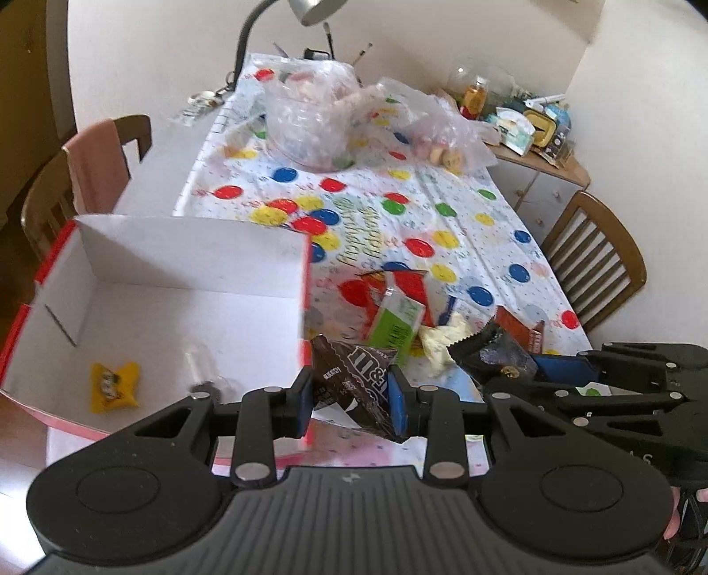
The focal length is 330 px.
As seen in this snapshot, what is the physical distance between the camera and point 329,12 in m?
0.535

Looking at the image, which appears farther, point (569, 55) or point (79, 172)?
point (569, 55)

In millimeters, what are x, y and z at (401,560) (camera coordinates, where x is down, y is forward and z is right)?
(41, 39, 8)

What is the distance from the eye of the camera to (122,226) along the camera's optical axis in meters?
0.275

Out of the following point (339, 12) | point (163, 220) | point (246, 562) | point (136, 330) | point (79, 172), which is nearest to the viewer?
point (246, 562)

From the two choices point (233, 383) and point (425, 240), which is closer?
point (233, 383)

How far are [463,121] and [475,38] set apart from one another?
52.9 centimetres

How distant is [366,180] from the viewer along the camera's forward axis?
1.878 feet

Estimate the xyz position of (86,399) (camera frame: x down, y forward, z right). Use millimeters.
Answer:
(106, 243, -268)

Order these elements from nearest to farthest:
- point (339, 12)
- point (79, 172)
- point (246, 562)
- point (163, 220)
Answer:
point (246, 562)
point (163, 220)
point (79, 172)
point (339, 12)

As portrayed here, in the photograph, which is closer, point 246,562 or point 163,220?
point 246,562

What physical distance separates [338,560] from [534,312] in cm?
51.7

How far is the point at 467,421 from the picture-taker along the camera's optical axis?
88mm

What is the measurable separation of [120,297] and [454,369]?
1.328 feet

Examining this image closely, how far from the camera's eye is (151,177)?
47.0cm

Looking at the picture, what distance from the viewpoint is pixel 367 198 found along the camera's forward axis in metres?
0.534

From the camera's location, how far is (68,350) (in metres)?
0.256

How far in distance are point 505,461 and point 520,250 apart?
23.24 inches

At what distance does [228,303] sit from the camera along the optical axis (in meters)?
0.355

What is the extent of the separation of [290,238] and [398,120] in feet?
2.021

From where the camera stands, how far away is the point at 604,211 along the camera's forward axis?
2.797ft

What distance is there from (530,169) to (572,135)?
0.406 m

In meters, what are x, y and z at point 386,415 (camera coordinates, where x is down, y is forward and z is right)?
(0.047, 0.121, 0.014)
